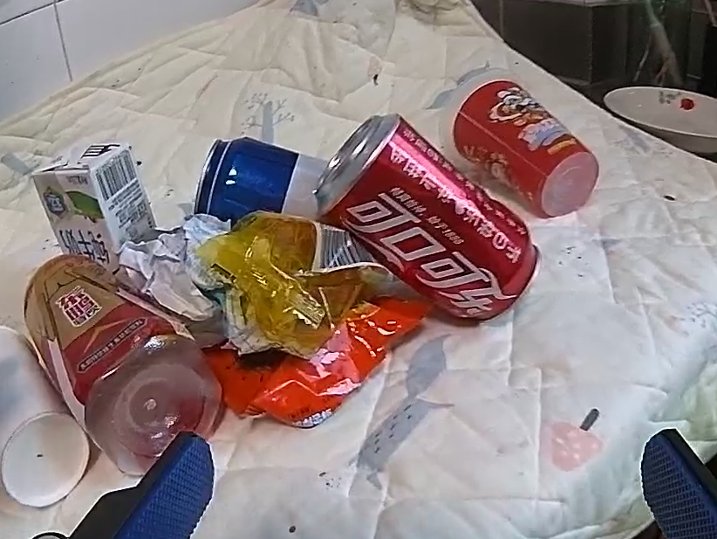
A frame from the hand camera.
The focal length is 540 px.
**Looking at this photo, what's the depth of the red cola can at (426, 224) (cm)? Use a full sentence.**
The depth of the red cola can at (426, 224) is 25.2cm.

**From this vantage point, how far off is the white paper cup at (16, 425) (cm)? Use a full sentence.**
The camera sees the white paper cup at (16, 425) at a depth of 17.7cm.

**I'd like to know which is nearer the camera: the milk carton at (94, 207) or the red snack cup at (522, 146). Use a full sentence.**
Of the two, the milk carton at (94, 207) and the red snack cup at (522, 146), the one nearest the camera is the milk carton.

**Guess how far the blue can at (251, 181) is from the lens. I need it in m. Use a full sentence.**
The blue can at (251, 181) appears at a camera distance of 0.286m.

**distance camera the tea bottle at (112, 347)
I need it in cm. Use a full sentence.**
The camera is separated from the tea bottle at (112, 347) by 19.9cm.

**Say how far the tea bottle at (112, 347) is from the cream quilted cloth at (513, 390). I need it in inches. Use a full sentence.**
distance from the tea bottle at (112, 347) to the cream quilted cloth at (513, 390) is roughly 7.3in

